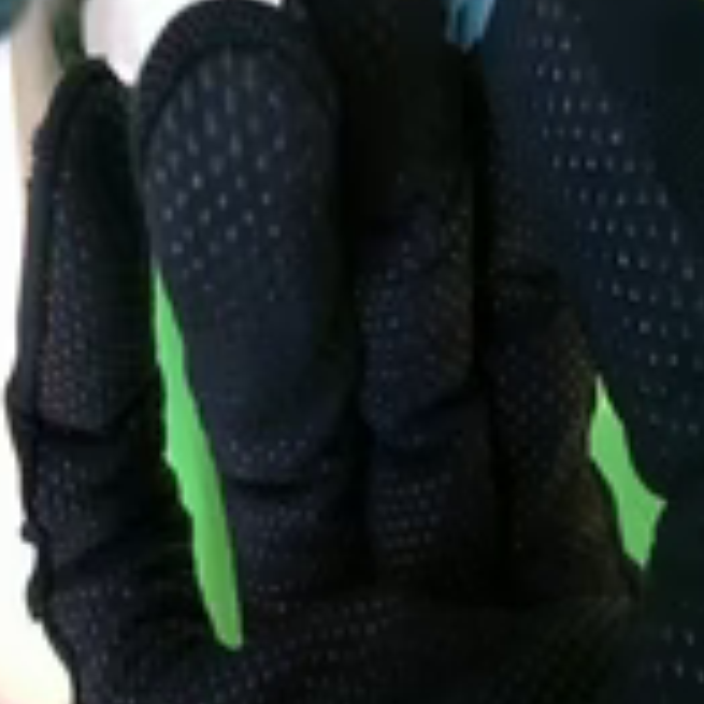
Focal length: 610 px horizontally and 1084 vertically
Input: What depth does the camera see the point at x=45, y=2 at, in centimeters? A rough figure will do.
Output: 304
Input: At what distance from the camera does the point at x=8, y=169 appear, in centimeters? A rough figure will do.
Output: 299
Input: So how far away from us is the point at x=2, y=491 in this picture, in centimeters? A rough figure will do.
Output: 324
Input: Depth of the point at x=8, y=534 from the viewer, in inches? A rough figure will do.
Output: 129
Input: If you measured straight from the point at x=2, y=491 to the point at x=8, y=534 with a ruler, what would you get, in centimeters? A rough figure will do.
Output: 13
